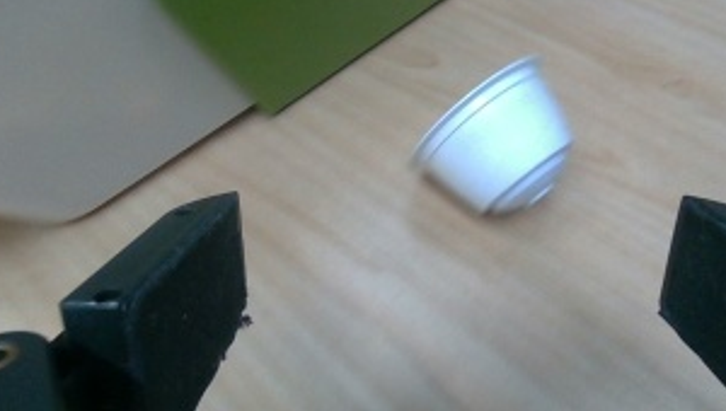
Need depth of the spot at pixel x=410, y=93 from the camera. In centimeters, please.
21.9 cm
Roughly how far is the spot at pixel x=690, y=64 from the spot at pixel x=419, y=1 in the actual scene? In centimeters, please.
12.9 cm
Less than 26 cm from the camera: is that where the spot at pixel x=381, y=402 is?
yep
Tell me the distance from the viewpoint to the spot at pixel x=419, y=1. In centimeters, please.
24.1 cm
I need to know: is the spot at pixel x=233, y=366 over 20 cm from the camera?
nope
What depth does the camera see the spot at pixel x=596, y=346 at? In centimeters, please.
15.1 cm
